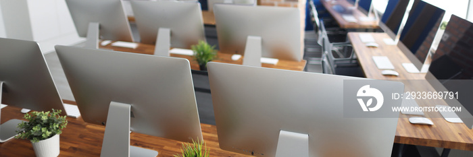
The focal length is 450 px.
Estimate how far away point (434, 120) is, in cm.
230.4
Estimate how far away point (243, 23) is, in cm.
276.1
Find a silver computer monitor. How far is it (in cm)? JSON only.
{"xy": [260, 26], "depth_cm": 272.7}
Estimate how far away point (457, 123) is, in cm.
226.2
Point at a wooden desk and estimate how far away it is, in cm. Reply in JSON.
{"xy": [219, 58], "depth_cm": 320.5}
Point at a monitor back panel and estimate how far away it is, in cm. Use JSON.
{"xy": [135, 89], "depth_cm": 187.5}
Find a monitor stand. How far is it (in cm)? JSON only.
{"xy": [253, 51], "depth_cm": 278.3}
